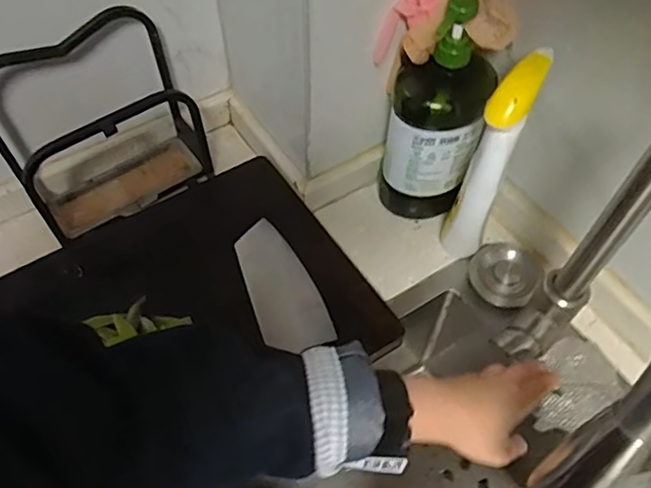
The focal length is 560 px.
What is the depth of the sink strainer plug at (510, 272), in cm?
63.9
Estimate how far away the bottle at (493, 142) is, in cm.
58.2
